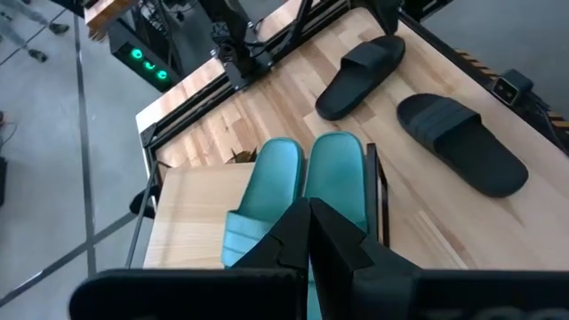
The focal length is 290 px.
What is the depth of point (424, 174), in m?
0.52
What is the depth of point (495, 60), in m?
1.41
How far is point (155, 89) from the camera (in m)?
2.42
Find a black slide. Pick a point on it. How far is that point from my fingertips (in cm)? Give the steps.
Where the fingertips would meet: pixel (313, 212), depth ~ 11.0 cm
Black slide: pixel (443, 124), depth ~ 48.2 cm
Forward = object depth - fingertip depth = 48.2 - 11.0 = 37.2 cm
Right of the fingertips ~ 25.4 cm
Down from the fingertips ~ -8.3 cm
Straight-line distance = sqrt(forward**2 + right**2 + down**2) = sqrt(37.2**2 + 25.4**2 + (-8.3)**2) = 45.8 cm
